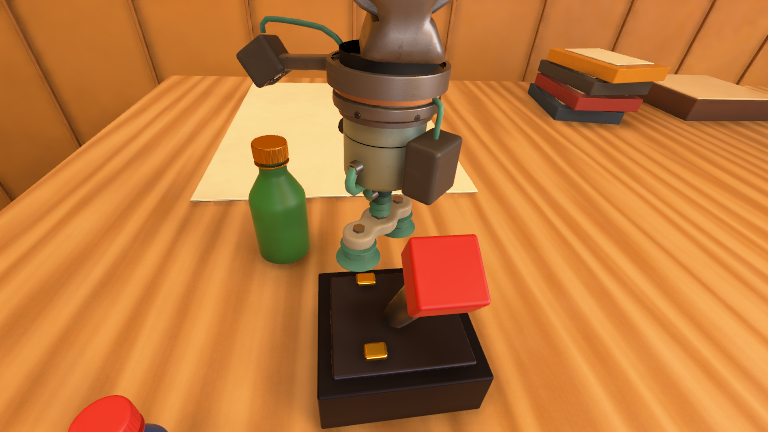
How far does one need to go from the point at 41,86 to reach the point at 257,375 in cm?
152.9

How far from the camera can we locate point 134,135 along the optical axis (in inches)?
23.59

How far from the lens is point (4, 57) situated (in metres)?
1.123

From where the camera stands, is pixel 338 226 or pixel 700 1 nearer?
pixel 338 226

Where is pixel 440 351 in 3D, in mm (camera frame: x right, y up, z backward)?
(40, -96, -244)

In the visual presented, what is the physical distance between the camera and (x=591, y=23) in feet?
4.341

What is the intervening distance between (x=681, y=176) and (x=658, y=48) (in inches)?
47.69

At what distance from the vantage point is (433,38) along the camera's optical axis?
15.9cm

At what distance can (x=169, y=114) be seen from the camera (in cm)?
68.2

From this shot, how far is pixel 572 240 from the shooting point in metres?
0.433

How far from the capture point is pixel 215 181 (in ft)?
1.603

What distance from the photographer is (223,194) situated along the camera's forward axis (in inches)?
18.27

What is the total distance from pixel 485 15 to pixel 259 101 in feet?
3.097

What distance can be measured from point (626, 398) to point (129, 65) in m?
1.558

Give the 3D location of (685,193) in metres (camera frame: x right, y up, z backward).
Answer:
(0.479, 0.036, -0.545)

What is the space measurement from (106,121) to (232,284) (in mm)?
1358

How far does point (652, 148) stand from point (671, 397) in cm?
57.6

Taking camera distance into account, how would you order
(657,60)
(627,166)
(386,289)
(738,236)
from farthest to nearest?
1. (657,60)
2. (627,166)
3. (738,236)
4. (386,289)

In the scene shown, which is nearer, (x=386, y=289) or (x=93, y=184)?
(x=386, y=289)

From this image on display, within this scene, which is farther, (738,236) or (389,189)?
(738,236)

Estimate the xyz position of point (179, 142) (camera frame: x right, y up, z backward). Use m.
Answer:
(-0.350, 0.126, -0.587)

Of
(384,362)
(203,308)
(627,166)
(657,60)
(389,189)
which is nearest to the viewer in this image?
(389,189)

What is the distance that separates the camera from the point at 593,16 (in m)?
1.309
